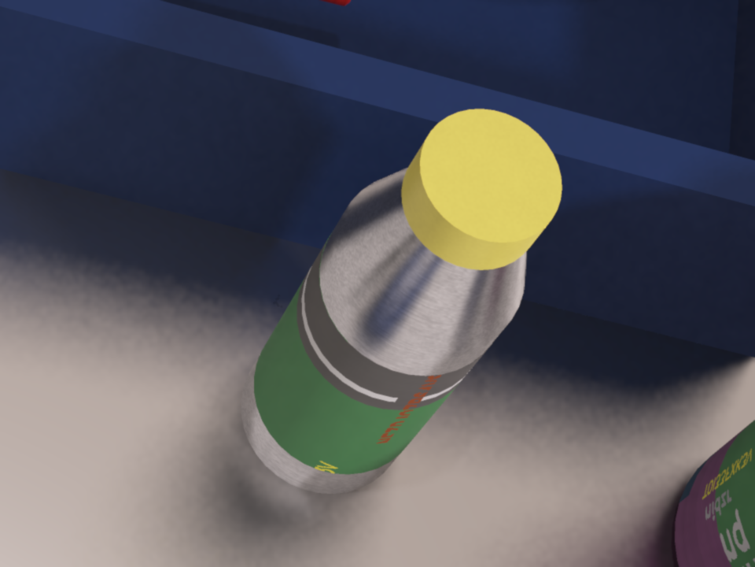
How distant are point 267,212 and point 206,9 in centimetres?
6.7

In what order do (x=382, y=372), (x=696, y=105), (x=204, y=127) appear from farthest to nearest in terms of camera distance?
(x=696, y=105) → (x=204, y=127) → (x=382, y=372)

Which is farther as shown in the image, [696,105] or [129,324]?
[696,105]

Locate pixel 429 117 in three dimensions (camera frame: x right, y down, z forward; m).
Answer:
(0.012, -0.039, 0.497)

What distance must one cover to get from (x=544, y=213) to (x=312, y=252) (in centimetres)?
14.4

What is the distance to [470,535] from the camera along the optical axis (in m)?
0.54

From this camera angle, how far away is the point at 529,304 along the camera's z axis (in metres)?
0.57

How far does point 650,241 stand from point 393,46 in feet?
0.33

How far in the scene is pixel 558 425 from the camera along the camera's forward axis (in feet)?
1.83

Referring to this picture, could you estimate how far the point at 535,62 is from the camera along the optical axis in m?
0.60

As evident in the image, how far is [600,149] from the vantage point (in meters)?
0.51

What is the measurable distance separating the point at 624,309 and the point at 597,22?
0.09 m

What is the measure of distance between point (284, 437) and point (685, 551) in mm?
109

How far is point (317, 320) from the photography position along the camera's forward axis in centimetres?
47.0

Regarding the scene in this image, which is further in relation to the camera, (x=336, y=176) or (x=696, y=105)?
(x=696, y=105)

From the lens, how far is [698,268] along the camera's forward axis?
0.54 meters

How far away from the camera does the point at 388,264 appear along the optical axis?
0.44 m

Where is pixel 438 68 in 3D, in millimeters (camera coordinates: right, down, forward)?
(17, -60, 591)

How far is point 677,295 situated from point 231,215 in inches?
4.68

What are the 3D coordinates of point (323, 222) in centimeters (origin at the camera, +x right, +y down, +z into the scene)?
(-1.4, -1.6, 54.8)

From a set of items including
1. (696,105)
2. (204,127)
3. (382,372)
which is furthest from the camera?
(696,105)

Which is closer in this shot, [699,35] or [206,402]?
[206,402]

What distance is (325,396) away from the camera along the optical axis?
0.48 meters
